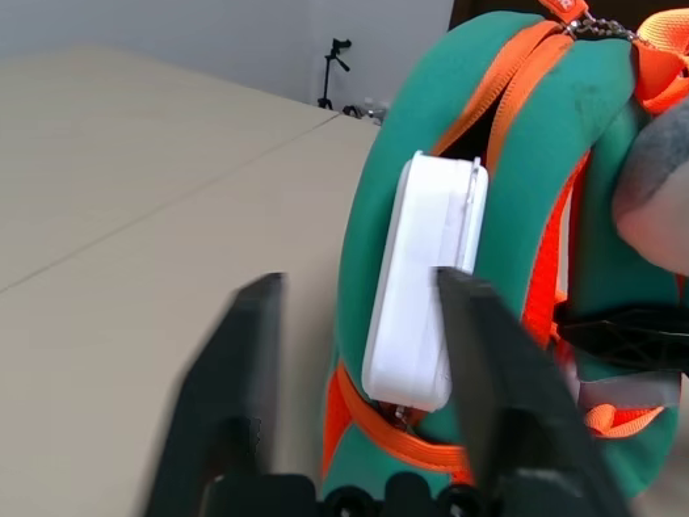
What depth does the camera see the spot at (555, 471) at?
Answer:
Estimated at 68 mm.
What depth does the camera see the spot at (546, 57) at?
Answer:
Estimated at 195 mm.
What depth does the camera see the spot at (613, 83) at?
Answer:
Estimated at 184 mm.
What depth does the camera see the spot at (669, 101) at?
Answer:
Estimated at 186 mm.
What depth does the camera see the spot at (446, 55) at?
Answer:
Estimated at 210 mm.
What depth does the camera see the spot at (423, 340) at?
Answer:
Estimated at 175 mm.
